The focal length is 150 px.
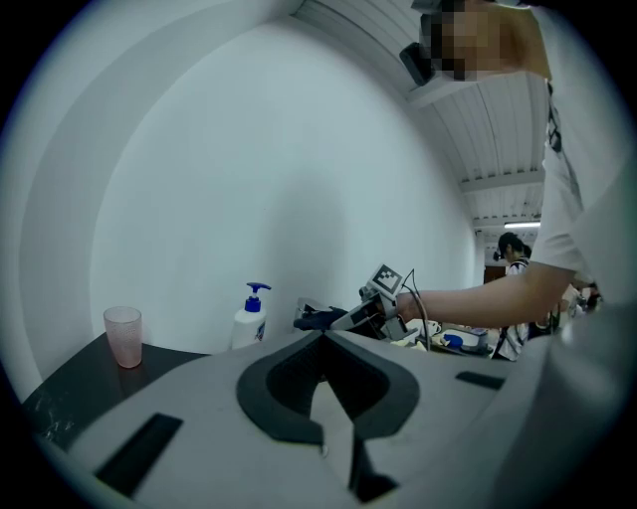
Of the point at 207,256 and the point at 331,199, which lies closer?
the point at 207,256

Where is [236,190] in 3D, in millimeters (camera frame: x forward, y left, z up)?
(327, 205, 160)

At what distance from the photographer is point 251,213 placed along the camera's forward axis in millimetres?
348

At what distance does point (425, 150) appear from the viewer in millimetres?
987

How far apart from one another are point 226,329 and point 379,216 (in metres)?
0.66

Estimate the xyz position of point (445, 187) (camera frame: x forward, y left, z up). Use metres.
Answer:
(1.203, -1.294, 0.698)

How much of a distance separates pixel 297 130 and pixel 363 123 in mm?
405

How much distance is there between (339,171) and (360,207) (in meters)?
0.15

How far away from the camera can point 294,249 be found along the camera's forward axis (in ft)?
1.34

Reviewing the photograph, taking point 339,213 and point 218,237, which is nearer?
point 218,237

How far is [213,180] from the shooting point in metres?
0.30

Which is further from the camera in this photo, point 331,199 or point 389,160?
point 389,160

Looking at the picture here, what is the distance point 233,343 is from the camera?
0.24m

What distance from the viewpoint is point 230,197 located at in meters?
0.32

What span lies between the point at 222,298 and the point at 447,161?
8.438 feet

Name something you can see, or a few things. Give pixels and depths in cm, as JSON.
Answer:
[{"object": "cloth", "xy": [319, 319], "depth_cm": 29.7}]

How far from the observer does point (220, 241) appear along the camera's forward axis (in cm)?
31.3

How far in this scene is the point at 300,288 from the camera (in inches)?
16.50
